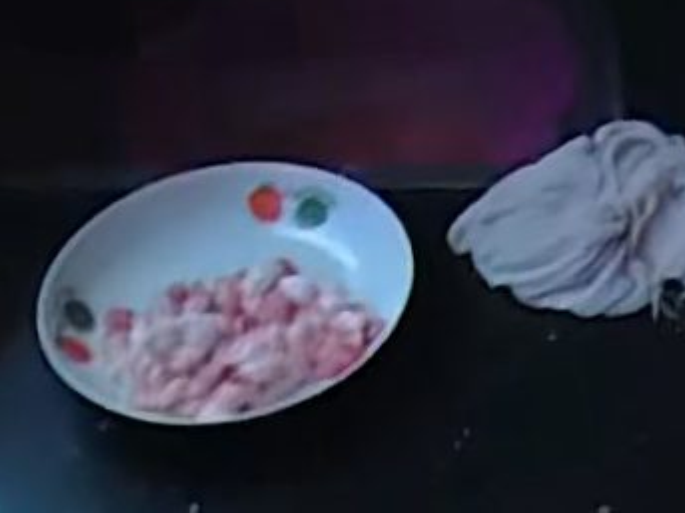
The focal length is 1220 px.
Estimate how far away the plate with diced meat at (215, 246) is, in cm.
58.5
